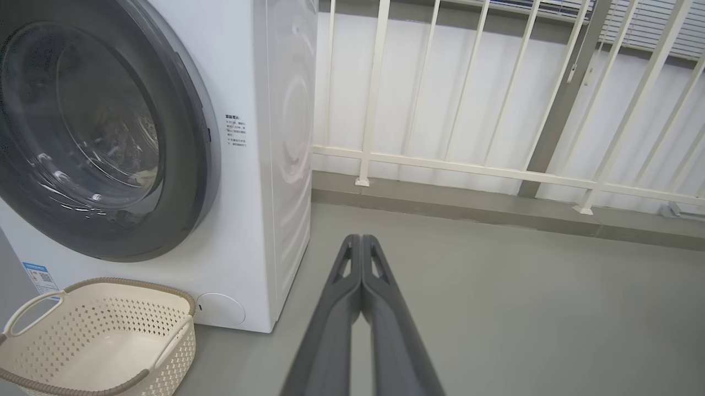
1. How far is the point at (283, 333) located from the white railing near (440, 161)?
Roughly 0.923 metres.
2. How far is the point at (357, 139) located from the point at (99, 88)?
Roughly 0.894 metres.
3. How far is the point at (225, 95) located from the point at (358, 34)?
Roughly 0.844 metres.
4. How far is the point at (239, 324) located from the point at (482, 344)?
Roughly 0.554 metres.
